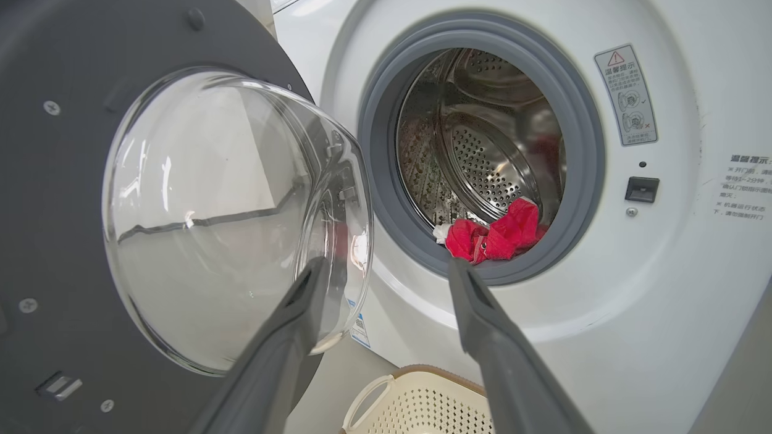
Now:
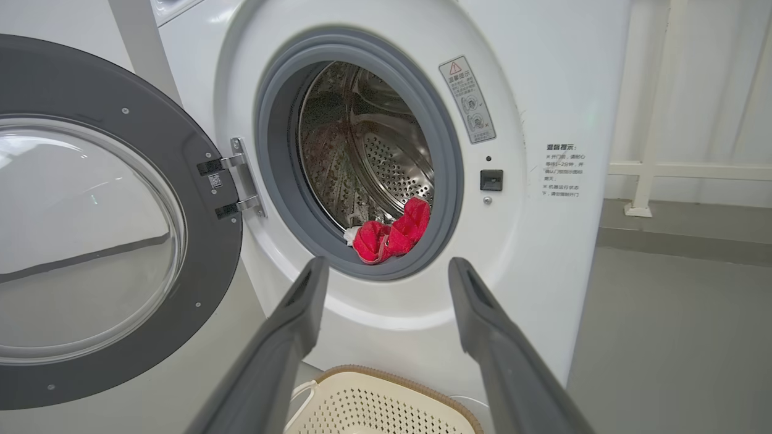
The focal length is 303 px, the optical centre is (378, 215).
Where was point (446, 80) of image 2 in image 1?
[602, 72]
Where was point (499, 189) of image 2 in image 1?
[650, 200]
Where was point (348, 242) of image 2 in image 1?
[438, 239]
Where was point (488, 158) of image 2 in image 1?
[642, 163]
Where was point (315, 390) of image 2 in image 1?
[391, 385]
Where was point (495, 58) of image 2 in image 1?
[678, 49]
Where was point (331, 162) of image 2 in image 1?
[418, 154]
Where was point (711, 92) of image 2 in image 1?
out of view
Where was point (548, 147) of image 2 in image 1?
[733, 158]
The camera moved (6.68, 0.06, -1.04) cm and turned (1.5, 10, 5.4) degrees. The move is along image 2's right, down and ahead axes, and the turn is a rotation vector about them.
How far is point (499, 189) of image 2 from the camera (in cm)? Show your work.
In image 1: (650, 200)
Lens distortion: too large to triangulate
Depth by eye ~ 30.9 cm
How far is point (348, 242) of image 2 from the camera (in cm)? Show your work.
In image 1: (438, 239)
Lens distortion: small
With the camera's turn undone = (438, 239) rotated by (-1.5, -10, -5.4) degrees = (387, 243)
Parallax in x = 387 - 348 = 39 px
Pixels from centre = 387 - 378 = 9 px
Depth = (focal length * move right - pixels from centre * move ahead) / parallax = (303 * 6.68 - 9 * (-1.04)) / 39 = (2024.04 - (-9.36)) / 39 = 2033.4 / 39 = 52.1 cm
